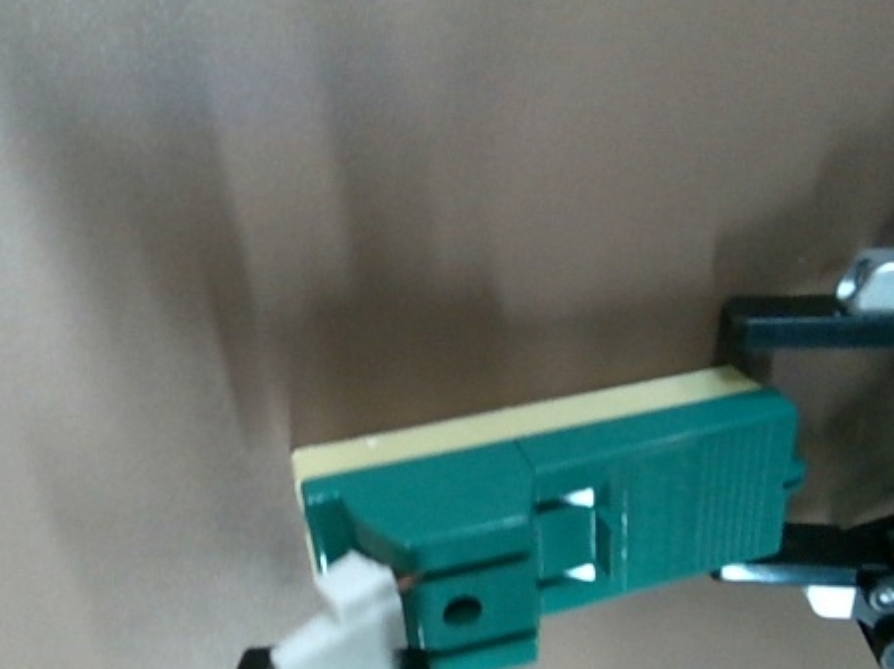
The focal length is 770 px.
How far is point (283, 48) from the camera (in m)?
0.15
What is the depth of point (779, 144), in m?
0.18
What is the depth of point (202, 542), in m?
0.20
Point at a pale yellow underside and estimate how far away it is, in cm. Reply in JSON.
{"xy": [709, 385], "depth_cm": 19.5}
